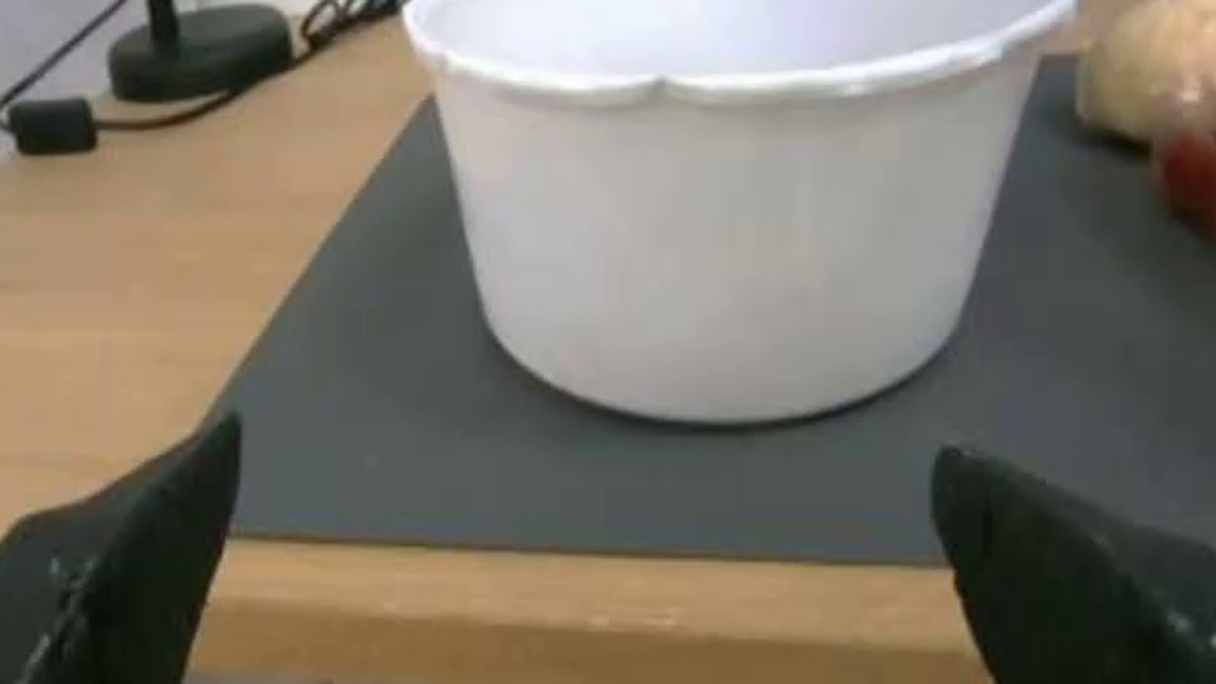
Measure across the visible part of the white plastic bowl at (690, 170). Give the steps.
True size ≈ 16.9 cm
Edges: (459, 194), (1011, 139)
Size in pixels = √((1011 - 459)² + (194 - 139)²) = 555 px
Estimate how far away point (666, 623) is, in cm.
24.2
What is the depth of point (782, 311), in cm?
26.3
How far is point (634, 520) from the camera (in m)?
0.268
